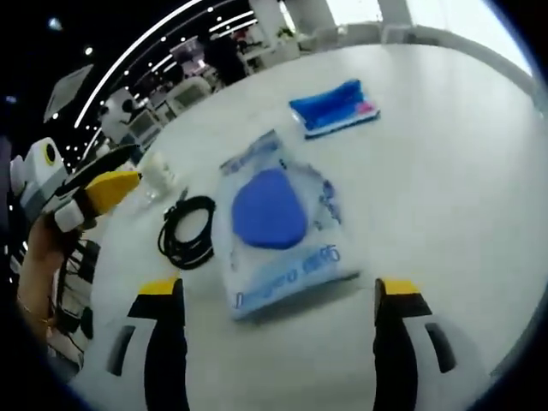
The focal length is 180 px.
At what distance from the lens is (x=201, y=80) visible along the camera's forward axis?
1.713 metres

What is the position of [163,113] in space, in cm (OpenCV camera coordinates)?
(-220.6, -170.4, 268.0)

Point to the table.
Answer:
(445, 171)

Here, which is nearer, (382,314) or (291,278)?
(382,314)

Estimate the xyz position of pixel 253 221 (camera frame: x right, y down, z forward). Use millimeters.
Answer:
(-24, 19, 173)

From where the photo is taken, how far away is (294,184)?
18.9 centimetres

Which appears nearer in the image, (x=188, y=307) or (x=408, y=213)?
(x=408, y=213)

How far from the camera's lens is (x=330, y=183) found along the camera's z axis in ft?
0.562

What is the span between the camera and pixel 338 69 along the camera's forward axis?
419 mm

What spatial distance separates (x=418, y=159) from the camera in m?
0.158

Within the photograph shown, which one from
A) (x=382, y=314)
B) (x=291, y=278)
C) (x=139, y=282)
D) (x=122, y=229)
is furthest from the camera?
(x=122, y=229)

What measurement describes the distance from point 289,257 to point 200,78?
7.872ft

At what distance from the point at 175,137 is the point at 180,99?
72.02 inches

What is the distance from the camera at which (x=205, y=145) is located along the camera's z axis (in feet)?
1.244

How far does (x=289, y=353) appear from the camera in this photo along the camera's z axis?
0.104 metres

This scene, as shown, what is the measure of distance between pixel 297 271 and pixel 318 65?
0.691m

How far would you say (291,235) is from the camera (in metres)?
0.149

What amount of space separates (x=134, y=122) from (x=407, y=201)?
2997 mm
